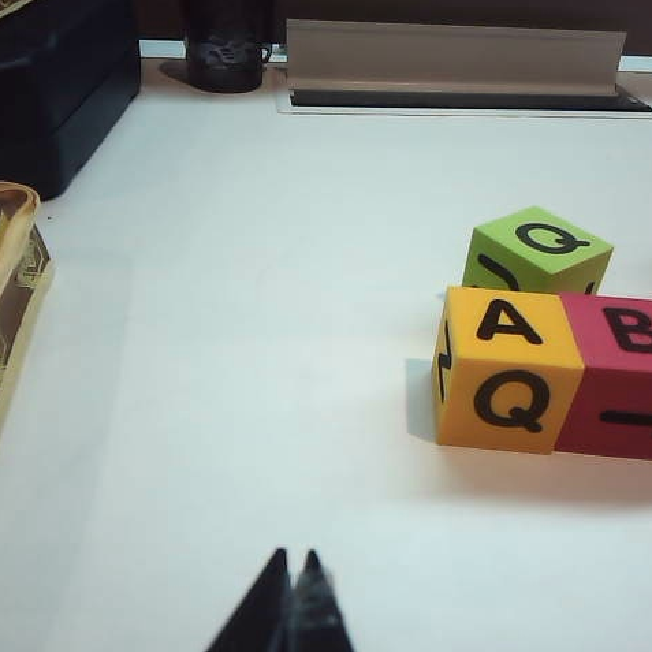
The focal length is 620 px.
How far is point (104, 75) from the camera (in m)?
0.481
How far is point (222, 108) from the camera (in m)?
0.569
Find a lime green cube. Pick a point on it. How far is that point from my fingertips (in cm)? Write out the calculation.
Where the fingertips would meet: at (293, 574), depth ≈ 9.5 cm
Lime green cube: at (536, 250), depth ≈ 30.8 cm
Forward = object depth - fingertip depth = 30.8 - 9.5 = 21.3 cm
Right of the fingertips ≈ 9.9 cm
Down from the fingertips ≈ -7.5 cm
Total distance = sqrt(forward^2 + right^2 + down^2) = sqrt(21.3^2 + 9.9^2 + (-7.5)^2) = 24.7 cm
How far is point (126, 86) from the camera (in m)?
0.536
